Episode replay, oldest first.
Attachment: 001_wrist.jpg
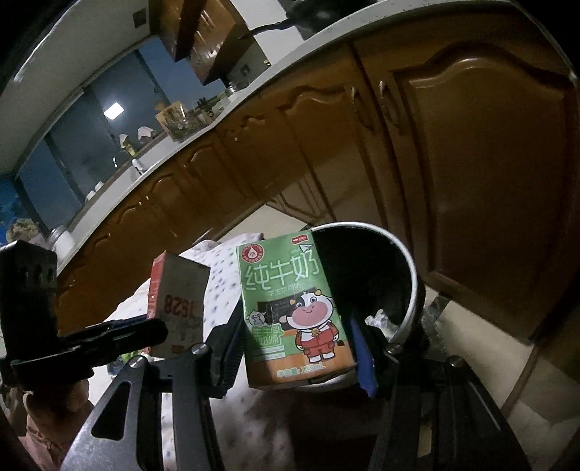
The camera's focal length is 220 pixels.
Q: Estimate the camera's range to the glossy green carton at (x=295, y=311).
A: 10.5 centimeters
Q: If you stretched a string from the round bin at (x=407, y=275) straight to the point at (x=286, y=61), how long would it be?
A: 54.2 centimeters
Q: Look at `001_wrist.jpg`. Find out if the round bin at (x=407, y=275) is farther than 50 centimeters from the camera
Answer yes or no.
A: No
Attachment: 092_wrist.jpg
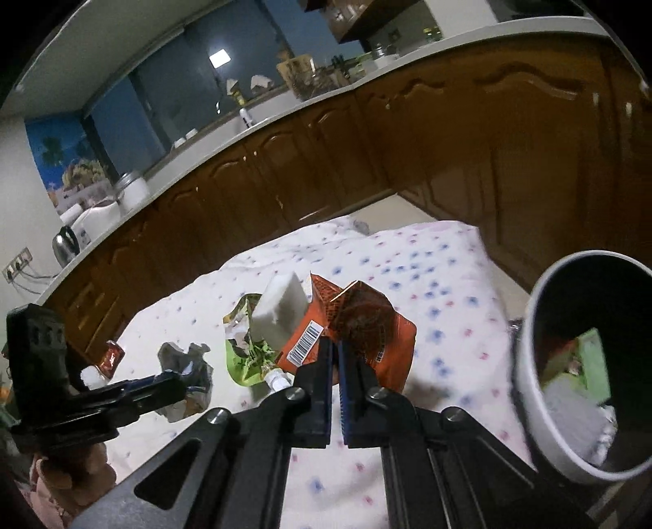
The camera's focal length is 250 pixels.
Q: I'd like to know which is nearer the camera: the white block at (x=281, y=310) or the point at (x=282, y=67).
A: The white block at (x=281, y=310)
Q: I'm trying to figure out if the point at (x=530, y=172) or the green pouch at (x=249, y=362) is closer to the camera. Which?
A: The green pouch at (x=249, y=362)
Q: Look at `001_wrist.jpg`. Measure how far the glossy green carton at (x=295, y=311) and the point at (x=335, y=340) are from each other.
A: 2.4 centimeters
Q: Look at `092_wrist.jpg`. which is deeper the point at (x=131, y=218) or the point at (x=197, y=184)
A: The point at (x=197, y=184)
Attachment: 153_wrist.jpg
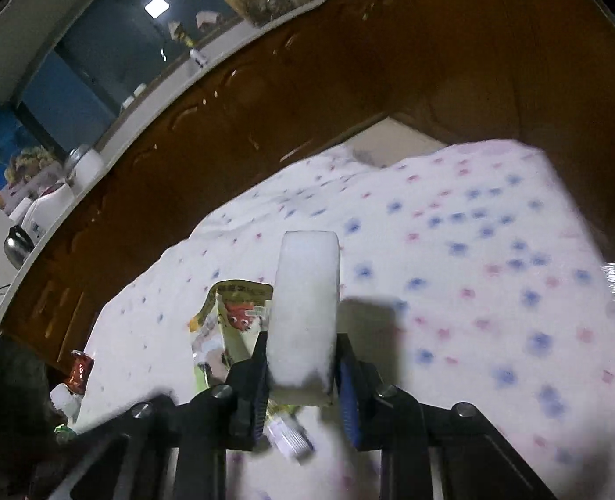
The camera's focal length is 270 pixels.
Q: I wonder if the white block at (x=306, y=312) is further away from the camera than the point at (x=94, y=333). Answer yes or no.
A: No
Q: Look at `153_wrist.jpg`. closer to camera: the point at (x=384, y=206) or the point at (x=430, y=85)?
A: The point at (x=384, y=206)
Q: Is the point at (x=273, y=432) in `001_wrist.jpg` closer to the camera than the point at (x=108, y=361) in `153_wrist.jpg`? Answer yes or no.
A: Yes
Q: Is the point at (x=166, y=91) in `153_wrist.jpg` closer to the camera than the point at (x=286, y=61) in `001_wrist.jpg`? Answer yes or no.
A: No
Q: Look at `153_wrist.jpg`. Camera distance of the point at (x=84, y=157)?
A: 119.1 centimeters
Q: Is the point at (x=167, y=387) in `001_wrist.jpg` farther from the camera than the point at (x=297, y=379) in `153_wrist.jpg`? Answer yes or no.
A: No
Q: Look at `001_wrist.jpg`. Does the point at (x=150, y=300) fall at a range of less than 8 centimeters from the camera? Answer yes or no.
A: No
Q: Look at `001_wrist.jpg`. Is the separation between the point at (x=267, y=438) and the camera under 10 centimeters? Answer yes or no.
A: No
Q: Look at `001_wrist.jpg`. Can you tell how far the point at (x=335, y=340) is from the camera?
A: 9.2 centimeters
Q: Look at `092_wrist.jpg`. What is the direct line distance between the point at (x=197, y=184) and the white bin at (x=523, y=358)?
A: 163.4 centimeters
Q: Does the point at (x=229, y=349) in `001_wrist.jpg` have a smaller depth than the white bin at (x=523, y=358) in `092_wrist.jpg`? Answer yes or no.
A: Yes
